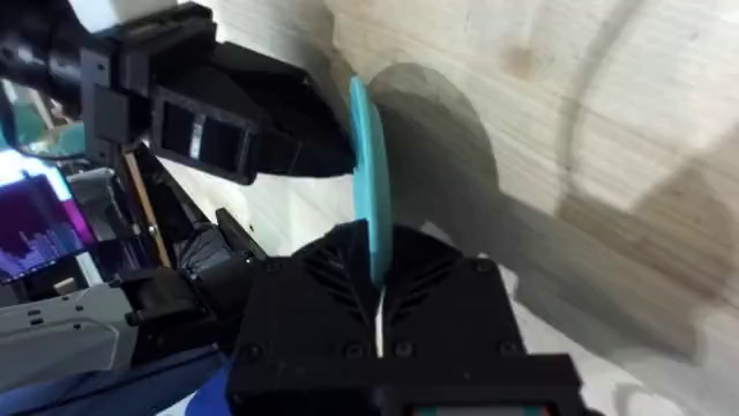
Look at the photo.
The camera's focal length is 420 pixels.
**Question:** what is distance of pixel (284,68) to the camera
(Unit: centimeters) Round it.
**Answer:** 25

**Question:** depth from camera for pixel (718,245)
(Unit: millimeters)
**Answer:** 129

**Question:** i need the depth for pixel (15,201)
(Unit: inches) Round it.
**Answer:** 65

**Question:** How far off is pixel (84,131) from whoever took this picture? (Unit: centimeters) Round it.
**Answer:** 20

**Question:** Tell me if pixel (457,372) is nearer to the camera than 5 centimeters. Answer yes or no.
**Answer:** No

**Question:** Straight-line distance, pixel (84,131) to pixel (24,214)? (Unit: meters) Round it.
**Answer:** 1.96

